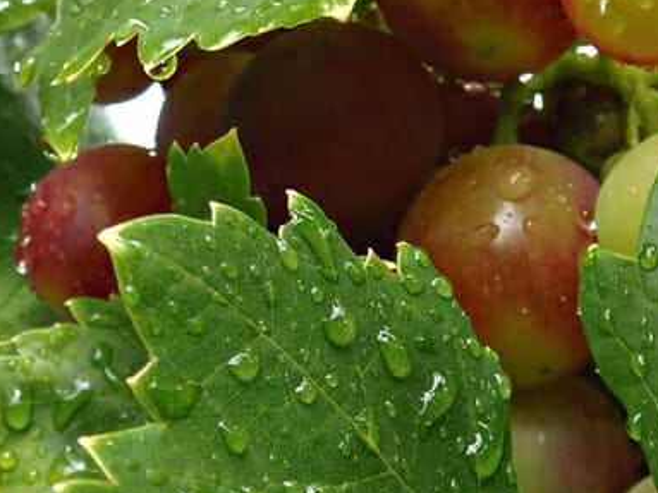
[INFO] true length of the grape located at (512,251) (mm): 21
